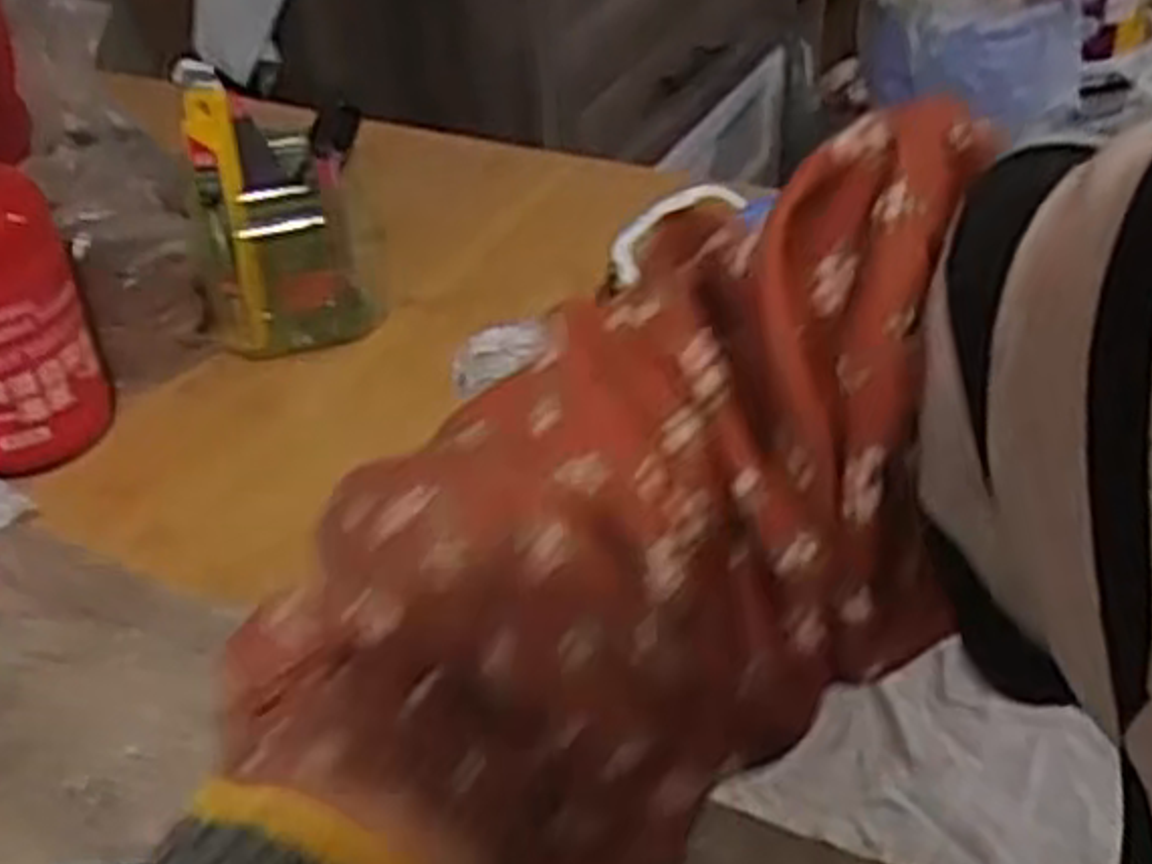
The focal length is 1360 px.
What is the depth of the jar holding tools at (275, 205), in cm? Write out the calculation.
Opposite edges: (207, 66), (240, 353)
True size ≈ 15.8 cm
Apparent size = √((240 − 207)² + (353 − 66)²) = 289 px
Depth = focal length × true size / apparent size = 1360 × 15.8 / 289 = 74.4 cm
